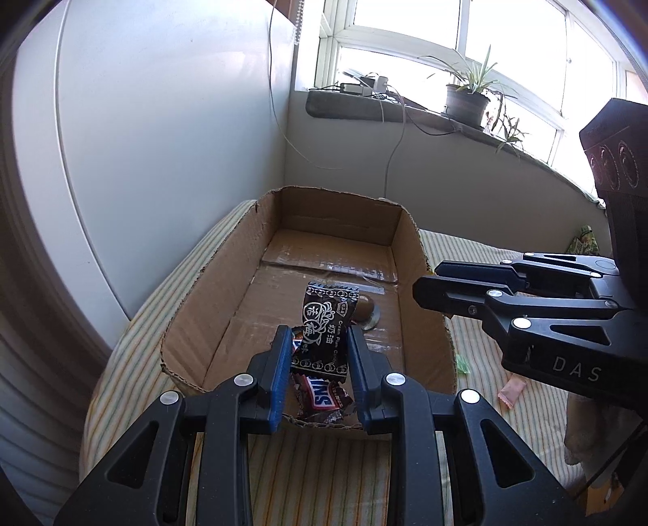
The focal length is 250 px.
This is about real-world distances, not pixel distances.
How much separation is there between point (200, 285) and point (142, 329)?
93mm

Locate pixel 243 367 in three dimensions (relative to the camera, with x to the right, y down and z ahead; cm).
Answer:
(-5.8, 7.6, 17.4)

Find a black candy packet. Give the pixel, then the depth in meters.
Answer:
(325,330), 0.120 meters

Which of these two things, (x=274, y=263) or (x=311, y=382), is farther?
(x=274, y=263)

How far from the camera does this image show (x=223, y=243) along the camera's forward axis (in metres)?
0.198

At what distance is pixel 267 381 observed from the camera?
0.259ft

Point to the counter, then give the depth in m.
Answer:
(485,389), 0.173 m

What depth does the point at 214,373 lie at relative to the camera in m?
0.166

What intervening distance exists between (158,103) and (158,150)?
50 millimetres

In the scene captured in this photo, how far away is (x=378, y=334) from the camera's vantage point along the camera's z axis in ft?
0.706

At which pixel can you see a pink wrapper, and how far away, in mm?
(512, 391), 166 mm

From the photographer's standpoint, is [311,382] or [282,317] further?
[282,317]

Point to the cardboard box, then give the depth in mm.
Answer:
[429, 324], 174 mm

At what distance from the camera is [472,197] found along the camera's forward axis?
2.096 feet

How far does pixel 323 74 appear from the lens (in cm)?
102.0

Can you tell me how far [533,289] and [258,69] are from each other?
0.504m

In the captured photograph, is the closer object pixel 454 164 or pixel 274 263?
pixel 274 263

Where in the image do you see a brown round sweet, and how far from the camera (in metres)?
[364, 308], 0.220 metres

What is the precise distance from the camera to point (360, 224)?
320 millimetres

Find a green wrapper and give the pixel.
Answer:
(461,363)

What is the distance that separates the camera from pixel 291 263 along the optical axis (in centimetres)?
27.4

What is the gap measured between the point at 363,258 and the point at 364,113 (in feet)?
1.582

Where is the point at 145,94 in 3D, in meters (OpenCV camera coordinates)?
(-0.156, -0.157, 0.142)
